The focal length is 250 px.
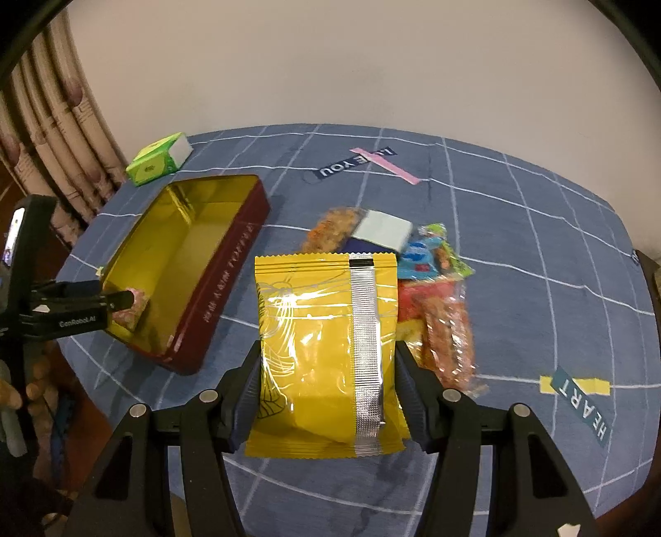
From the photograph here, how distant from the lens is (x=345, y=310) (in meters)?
0.112

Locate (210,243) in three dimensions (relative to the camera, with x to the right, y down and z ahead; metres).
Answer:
(-0.151, -0.047, 0.296)

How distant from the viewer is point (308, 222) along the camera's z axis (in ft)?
0.972

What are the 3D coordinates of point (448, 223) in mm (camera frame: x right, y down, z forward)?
(142, -69, 276)

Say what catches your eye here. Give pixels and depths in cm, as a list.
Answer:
- blue checked tablecloth (517,256): 24.2 cm

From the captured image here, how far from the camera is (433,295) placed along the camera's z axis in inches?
7.79

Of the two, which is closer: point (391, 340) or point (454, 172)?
point (391, 340)

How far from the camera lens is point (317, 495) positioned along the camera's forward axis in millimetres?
144

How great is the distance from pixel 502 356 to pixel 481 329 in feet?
0.110

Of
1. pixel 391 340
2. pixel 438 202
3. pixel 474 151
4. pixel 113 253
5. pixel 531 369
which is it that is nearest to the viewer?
pixel 391 340

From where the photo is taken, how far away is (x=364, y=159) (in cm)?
36.1

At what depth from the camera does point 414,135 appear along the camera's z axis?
1.307 feet

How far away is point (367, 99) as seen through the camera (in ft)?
1.261

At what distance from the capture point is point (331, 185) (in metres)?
0.332

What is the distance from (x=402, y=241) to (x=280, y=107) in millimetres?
417

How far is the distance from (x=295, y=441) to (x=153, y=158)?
1.839ft

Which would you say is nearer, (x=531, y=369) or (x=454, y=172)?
(x=531, y=369)
